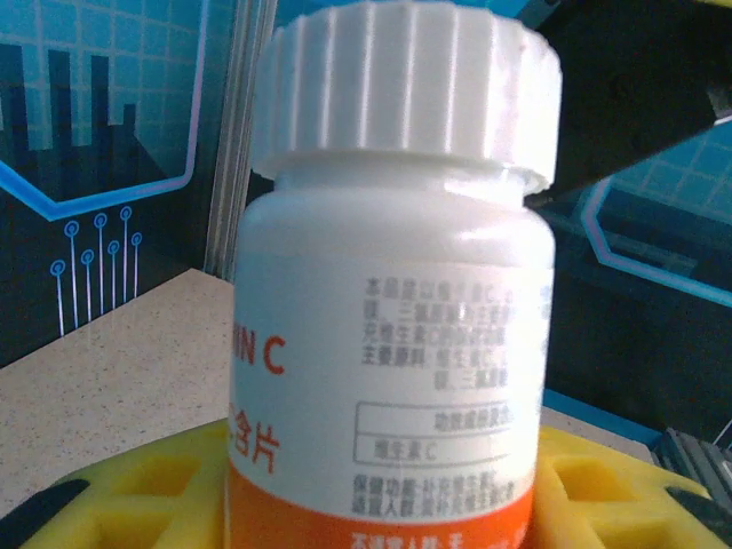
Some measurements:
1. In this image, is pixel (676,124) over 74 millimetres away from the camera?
yes
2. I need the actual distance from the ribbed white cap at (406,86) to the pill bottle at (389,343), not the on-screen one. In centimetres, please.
around 2.7 centimetres
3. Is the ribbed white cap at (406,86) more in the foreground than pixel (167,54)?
yes
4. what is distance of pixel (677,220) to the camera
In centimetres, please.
around 54.2 centimetres
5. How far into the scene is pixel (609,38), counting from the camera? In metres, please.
around 0.109 metres
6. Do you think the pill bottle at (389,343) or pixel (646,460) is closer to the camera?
the pill bottle at (389,343)
